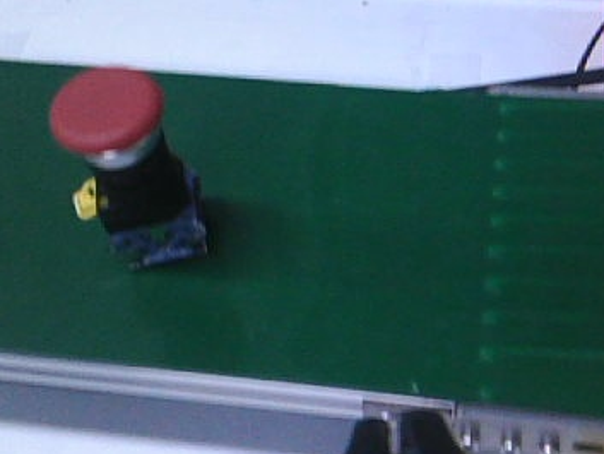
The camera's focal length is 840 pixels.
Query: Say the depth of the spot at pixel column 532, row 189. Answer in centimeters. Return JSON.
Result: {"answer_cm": 34.5}
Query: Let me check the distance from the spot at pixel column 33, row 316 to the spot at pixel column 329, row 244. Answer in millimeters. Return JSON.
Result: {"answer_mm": 119}
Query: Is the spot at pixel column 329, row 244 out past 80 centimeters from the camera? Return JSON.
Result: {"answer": false}
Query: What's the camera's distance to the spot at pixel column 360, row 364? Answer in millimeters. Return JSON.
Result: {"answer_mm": 311}
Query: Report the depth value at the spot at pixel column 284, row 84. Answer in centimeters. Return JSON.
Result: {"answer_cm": 39.7}
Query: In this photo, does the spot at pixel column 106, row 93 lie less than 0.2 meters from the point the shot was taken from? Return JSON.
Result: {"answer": false}
